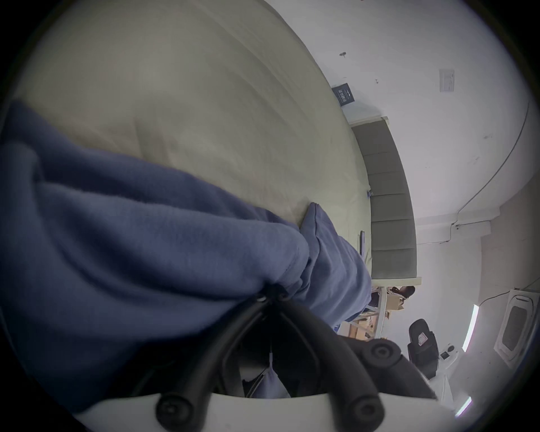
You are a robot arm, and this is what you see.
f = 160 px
> What depth would a depth sensor at the camera report for the point at column 209, row 179?
(A) 19.5 centimeters
(B) 9.6 centimeters
B
> Please estimate how far the point at column 195, row 238 lies from the point at column 242, row 261.
(A) 2.8 centimeters
(B) 1.3 centimeters
A
> What is the distance between the point at column 167, row 189 and the point at column 361, row 88, measured point to point?
(A) 284.9 centimeters
(B) 132.1 centimeters
(C) 61.3 centimeters
B
> Which of the point at column 242, row 261 and the point at column 361, row 88 is at the greater distance from the camera?
(A) the point at column 242, row 261
(B) the point at column 361, row 88
B
> Work out how far the point at column 296, row 119 is from the camera's viewpoint.
(A) 8.2 centimeters
(B) 20.3 centimeters
(C) 12.9 centimeters
B
> Estimate, in the real 3D scene, the distance from the point at column 209, row 179 to the point at column 296, row 119.
(A) 17.5 centimeters
(B) 27.8 centimeters
A
